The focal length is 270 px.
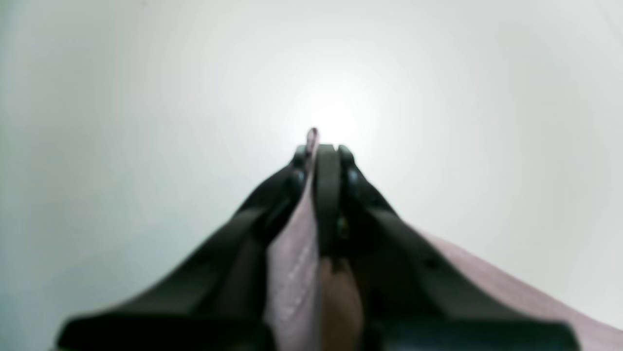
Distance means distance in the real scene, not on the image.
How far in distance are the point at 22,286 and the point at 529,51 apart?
28.2cm

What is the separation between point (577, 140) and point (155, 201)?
22.9 cm

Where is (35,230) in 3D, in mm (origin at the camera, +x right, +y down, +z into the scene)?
(-115, 21, 106)

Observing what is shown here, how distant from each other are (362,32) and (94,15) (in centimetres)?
13.7

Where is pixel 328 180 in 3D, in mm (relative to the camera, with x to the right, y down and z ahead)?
(5, 1, 101)

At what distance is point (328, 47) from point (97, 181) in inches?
5.02

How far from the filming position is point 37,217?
4.20 inches

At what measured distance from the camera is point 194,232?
0.375 ft

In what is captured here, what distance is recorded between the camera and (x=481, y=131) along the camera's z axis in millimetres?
145

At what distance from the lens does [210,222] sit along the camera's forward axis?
11.6cm

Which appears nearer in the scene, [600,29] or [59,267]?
[59,267]

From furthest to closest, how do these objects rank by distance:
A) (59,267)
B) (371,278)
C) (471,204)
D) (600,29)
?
1. (600,29)
2. (471,204)
3. (59,267)
4. (371,278)

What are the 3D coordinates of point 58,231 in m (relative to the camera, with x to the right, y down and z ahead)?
(-0.106, 0.022, 0.107)

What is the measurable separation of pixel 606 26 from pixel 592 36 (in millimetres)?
19

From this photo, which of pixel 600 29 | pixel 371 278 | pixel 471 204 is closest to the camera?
pixel 371 278

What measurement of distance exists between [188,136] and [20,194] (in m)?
0.07

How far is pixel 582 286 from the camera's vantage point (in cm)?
13.4

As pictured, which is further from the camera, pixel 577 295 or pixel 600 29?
pixel 600 29

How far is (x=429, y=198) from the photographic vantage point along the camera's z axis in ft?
0.43

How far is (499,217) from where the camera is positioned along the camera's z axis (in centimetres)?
13.6

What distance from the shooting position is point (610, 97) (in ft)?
0.54

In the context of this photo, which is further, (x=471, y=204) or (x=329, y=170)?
(x=471, y=204)

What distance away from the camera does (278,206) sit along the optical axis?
0.09 meters
